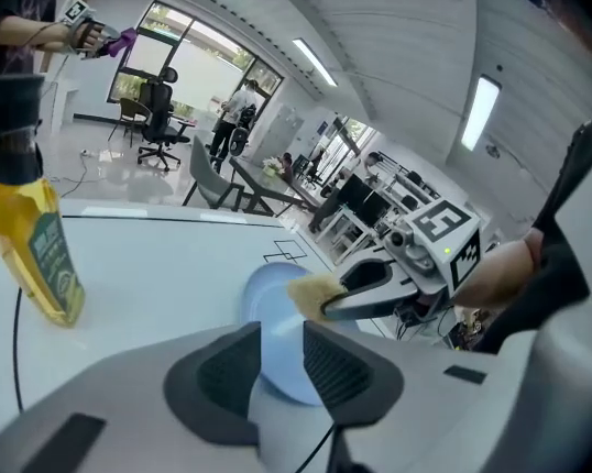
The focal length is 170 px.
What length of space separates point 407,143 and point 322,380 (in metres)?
4.592

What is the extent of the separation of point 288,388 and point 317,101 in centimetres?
563.2

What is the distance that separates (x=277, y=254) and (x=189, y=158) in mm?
3023

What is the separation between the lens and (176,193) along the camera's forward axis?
5.186ft

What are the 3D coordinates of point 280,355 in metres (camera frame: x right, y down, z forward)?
(-0.020, 0.169, 0.202)

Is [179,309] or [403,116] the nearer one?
[179,309]

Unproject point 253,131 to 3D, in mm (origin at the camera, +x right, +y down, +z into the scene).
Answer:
(-1099, -2868, 3989)

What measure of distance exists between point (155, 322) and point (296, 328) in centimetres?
21.1

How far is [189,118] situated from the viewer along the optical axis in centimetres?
290.3

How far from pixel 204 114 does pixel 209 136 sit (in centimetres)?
61.5

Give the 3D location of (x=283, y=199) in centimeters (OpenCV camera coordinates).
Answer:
(-11.2, -33.6, 148.2)

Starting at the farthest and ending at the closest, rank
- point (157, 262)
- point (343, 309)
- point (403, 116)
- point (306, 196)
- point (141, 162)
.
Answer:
point (306, 196) → point (403, 116) → point (141, 162) → point (157, 262) → point (343, 309)

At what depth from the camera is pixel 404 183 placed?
9.743 ft

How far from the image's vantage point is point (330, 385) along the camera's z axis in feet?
0.219

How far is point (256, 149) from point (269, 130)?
22.30 inches

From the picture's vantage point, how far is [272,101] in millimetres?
3603

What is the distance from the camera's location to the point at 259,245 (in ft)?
1.272

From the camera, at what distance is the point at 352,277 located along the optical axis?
0.208 meters

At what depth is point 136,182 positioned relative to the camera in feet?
4.168

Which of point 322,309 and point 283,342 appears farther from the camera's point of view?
point 283,342

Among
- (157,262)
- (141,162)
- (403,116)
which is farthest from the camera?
(403,116)

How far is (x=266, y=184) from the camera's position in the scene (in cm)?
136.8

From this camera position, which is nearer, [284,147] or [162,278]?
[162,278]
